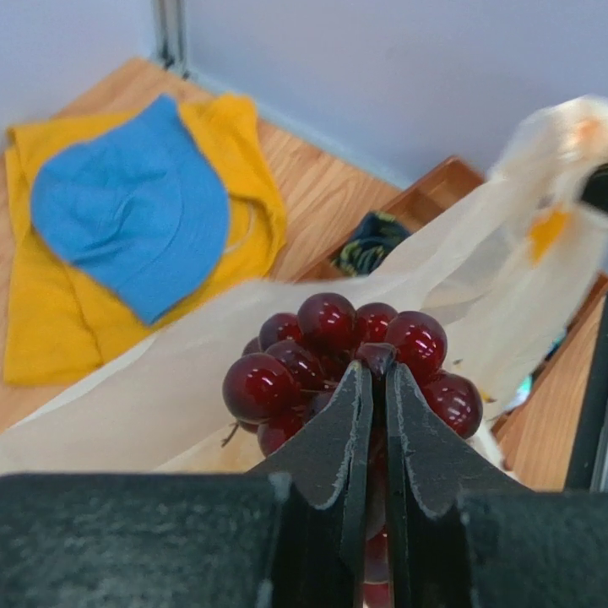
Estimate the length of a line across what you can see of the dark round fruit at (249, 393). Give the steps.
True size ≈ 2.1 cm
Opposite edges: (228, 409), (286, 367)
Apparent size = √((286 - 228)² + (409 - 367)²) = 72 px
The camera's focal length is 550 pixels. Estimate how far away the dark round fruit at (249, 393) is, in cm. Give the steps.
Depth = focal length · true size / apparent size = 550 · 2.1 / 72 = 16.0 cm
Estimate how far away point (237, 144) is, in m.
0.675
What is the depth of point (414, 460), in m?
0.082
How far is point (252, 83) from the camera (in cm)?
77.7
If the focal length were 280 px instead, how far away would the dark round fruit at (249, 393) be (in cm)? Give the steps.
Depth = focal length · true size / apparent size = 280 · 2.1 / 72 = 8.2 cm
